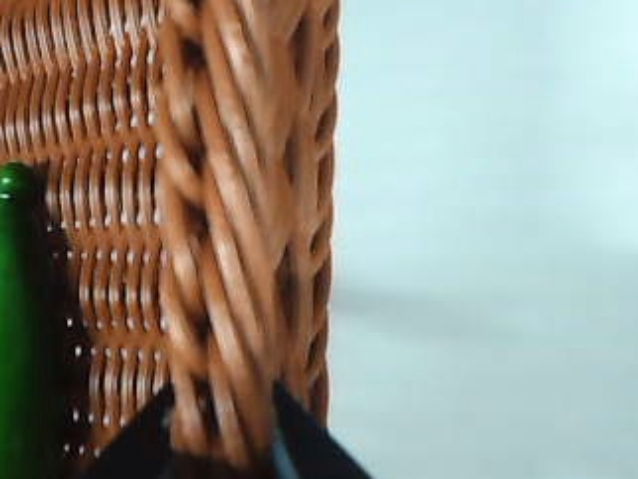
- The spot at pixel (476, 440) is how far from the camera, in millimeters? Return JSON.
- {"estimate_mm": 276}
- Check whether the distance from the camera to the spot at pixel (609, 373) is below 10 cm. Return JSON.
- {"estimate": false}
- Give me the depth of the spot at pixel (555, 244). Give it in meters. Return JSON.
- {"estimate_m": 0.281}
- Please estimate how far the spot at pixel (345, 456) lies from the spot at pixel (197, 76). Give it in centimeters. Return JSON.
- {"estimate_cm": 5.1}
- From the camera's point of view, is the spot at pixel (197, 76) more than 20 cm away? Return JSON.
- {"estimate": false}
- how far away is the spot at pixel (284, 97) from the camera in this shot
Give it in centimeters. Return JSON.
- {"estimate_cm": 11.7}
